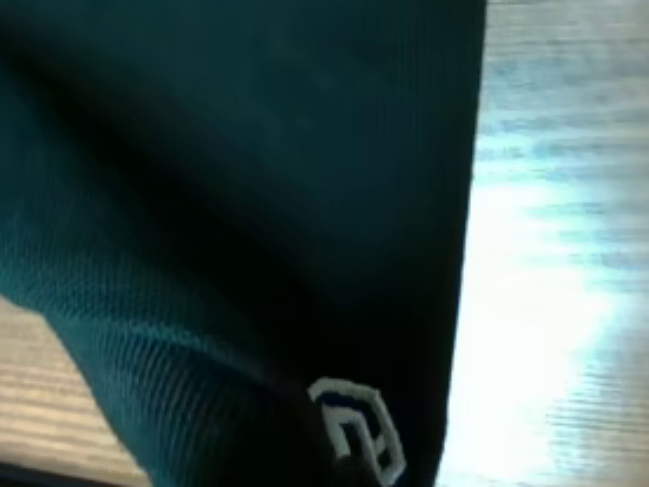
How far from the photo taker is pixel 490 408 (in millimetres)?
283

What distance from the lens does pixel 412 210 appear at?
24.4cm

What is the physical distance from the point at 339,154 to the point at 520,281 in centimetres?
7.4

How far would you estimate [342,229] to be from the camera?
0.817 feet

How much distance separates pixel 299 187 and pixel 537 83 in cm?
8.1

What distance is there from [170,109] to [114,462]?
18.9 cm

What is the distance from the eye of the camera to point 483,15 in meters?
0.220

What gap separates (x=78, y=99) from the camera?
0.868 ft

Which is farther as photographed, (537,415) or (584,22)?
(537,415)

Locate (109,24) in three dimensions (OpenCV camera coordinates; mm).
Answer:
(-72, -73, 251)

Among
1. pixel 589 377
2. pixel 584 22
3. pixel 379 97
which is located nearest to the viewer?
pixel 584 22

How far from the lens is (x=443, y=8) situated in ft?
0.722

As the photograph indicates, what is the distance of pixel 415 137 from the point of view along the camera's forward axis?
237 mm

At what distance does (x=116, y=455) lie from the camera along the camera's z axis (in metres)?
0.360

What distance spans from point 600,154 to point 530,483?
135 mm

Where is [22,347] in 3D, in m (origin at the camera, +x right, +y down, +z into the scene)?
(-0.137, 0.047, 0.344)

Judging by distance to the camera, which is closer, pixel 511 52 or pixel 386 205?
pixel 511 52

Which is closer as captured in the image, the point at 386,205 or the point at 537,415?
the point at 386,205

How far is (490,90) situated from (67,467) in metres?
0.276

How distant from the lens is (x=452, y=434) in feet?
0.967

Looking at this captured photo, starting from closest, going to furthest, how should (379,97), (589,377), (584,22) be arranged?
(584,22) < (379,97) < (589,377)

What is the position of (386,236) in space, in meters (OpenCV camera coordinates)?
(0.020, -0.002, 0.246)

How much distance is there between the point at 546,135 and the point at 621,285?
5.6 centimetres
